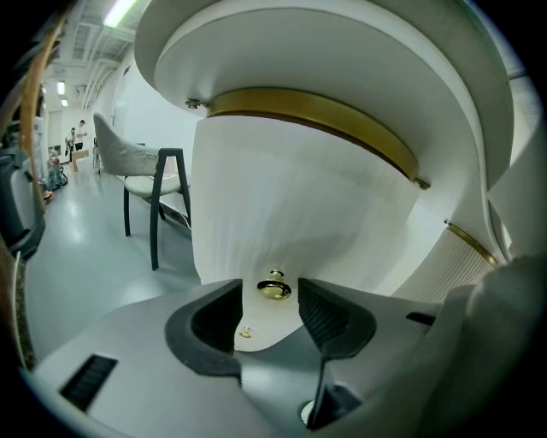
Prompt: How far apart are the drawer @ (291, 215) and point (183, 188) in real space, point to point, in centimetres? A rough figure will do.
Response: 75 cm

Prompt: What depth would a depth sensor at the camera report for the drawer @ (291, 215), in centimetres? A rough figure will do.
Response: 8 cm

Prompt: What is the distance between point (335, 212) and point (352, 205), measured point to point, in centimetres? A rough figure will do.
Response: 1 cm

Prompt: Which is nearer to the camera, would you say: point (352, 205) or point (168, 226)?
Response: Point (352, 205)

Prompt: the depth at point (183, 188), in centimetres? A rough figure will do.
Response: 62 cm

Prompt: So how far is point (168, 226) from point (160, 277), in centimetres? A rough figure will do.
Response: 53 cm

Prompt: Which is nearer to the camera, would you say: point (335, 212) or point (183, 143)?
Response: Point (335, 212)

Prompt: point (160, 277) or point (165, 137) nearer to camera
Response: Point (160, 277)

